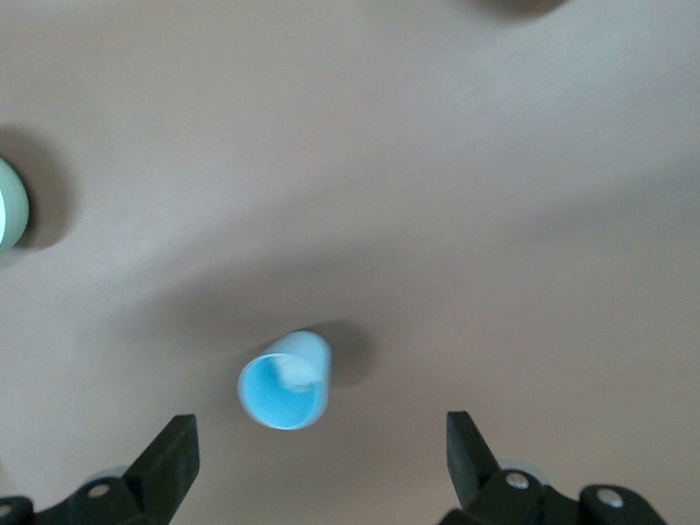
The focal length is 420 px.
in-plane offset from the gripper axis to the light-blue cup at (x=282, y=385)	0.06 m left, 0.09 m down
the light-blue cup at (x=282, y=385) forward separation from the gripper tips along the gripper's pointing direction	0.25 m
